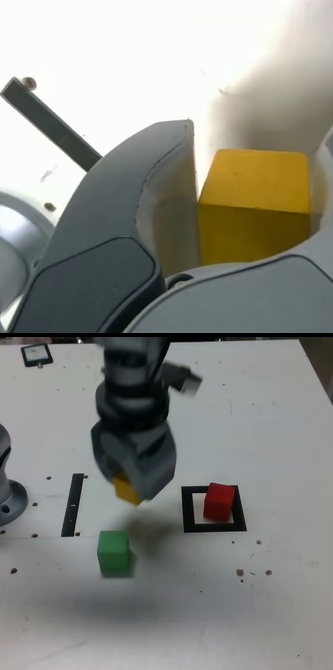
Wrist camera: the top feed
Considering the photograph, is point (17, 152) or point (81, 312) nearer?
point (81, 312)

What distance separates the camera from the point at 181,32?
0.608 feet

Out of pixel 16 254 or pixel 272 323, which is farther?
pixel 16 254

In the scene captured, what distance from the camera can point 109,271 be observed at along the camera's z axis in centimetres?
7.1

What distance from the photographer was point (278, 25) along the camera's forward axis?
17.1 centimetres

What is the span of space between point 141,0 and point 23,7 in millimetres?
69

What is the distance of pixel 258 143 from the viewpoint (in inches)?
8.23

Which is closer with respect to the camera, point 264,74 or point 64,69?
point 264,74

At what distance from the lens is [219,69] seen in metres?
0.191

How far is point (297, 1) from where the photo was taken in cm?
16.3

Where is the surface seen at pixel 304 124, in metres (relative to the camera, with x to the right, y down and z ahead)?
(0.078, -0.024, 0.195)

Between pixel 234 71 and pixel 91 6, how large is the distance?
0.277ft

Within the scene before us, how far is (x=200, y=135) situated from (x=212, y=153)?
15 mm

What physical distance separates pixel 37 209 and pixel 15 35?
134 millimetres

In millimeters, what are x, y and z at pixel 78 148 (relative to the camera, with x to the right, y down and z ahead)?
(-59, -12, 245)

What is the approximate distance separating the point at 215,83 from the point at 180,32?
3.3 centimetres

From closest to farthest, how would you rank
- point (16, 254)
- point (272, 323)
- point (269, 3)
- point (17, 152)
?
point (272, 323), point (269, 3), point (17, 152), point (16, 254)

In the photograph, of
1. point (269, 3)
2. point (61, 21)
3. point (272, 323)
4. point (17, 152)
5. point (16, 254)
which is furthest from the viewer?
point (16, 254)

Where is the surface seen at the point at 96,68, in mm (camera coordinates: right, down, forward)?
(-41, -57, 209)

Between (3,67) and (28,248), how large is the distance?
140mm

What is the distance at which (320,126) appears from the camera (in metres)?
0.193

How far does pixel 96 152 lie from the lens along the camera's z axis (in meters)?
0.242

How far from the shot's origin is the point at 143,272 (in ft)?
0.228
